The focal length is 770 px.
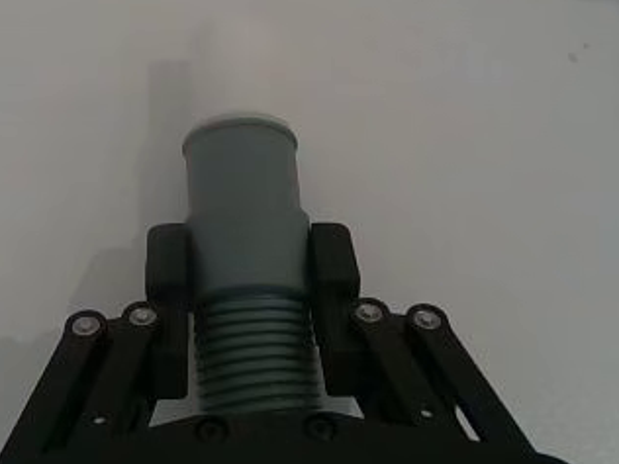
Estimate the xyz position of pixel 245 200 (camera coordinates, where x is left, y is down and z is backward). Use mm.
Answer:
(12, -6, -144)

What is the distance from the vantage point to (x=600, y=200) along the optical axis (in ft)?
0.546

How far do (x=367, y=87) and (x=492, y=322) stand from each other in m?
0.054

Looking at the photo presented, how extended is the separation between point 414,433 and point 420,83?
0.285ft

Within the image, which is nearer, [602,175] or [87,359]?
[87,359]

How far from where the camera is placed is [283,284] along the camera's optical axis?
14.1cm

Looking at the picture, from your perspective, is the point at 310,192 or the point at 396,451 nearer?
the point at 396,451

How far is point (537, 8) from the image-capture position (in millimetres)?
181

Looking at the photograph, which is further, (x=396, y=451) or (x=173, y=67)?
(x=173, y=67)

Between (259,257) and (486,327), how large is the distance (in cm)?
4.5

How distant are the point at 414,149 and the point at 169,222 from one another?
0.173 ft

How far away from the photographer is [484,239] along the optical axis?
6.20 inches

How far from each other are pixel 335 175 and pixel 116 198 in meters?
0.044

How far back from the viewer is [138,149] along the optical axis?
0.148 m

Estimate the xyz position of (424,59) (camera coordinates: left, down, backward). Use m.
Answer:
(-0.025, -0.038, -0.169)

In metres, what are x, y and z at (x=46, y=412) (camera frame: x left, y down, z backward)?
(0.039, 0.027, -0.113)

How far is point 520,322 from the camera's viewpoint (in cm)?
15.3

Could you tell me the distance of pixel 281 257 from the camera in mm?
143

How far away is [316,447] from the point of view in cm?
10.0

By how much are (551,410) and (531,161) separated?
5.0 cm

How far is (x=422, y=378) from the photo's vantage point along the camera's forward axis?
0.405 ft
